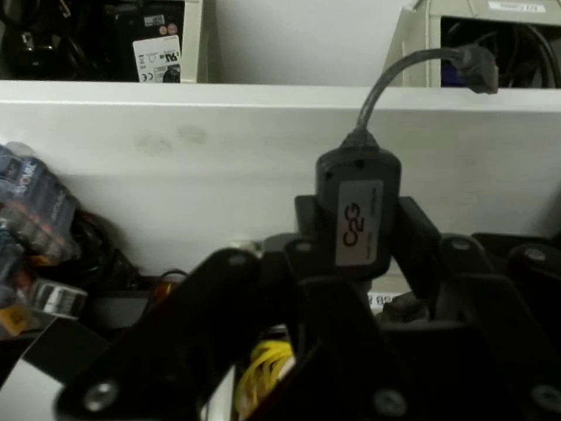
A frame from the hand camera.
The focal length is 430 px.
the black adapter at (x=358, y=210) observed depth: 154mm
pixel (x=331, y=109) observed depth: 249mm
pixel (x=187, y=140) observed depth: 270mm
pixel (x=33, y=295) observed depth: 304mm
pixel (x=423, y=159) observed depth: 288mm
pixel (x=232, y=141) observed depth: 270mm
